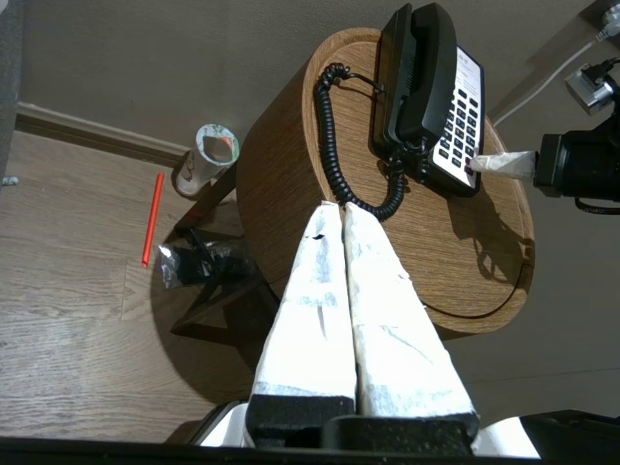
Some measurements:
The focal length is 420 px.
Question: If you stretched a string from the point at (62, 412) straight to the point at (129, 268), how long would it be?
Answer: Somewhere around 28.3cm.

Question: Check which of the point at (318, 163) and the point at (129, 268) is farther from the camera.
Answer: The point at (129, 268) is further away.

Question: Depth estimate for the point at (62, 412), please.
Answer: I'd estimate 68.7cm.

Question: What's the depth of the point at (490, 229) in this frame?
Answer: Roughly 55.3cm.

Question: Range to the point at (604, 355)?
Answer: Around 89.2cm.

